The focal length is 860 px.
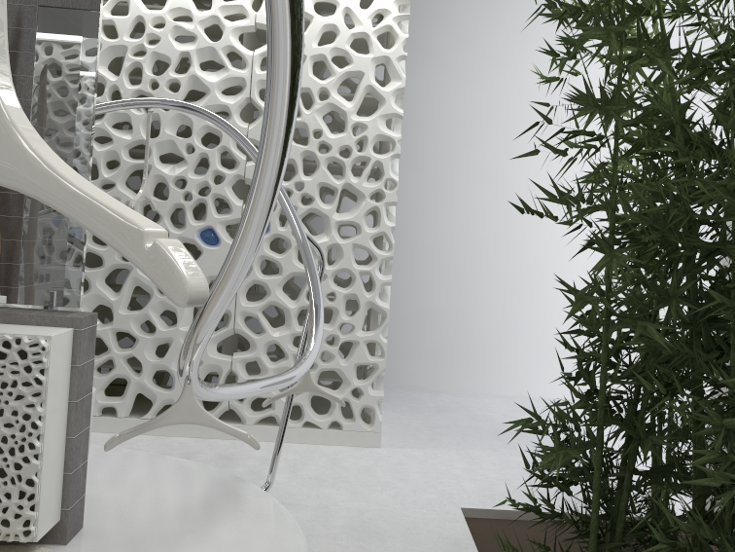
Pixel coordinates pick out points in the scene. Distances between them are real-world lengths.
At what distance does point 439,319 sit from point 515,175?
150cm

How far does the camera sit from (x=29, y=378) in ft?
9.83

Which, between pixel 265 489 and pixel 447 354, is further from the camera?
pixel 447 354

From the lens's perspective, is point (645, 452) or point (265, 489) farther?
point (265, 489)

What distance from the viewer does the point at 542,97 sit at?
787 centimetres

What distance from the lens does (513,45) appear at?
784 cm

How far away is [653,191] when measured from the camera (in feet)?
9.25

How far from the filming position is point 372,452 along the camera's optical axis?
5576 mm

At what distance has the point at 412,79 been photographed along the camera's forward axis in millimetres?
7839

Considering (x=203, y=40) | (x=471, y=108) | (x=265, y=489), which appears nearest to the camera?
(x=265, y=489)

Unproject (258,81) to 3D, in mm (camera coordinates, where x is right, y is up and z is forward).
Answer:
(-708, 1261, 5573)

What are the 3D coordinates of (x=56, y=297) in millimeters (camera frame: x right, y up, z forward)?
(-1193, -81, 3372)

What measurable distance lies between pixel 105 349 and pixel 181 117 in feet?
6.55

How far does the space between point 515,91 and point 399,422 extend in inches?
130

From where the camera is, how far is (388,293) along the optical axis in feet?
19.0

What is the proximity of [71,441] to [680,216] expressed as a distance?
234 centimetres

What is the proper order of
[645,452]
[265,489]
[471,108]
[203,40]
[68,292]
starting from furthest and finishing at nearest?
[471,108] → [203,40] → [265,489] → [68,292] → [645,452]

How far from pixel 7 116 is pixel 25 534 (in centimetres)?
281

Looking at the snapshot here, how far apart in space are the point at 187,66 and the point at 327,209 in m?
1.96

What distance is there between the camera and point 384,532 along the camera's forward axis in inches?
161

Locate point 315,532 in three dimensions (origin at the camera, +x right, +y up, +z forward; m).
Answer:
(-0.24, -1.18, 4.04)

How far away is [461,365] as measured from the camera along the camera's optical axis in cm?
797

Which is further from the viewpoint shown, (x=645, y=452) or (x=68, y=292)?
(x=68, y=292)
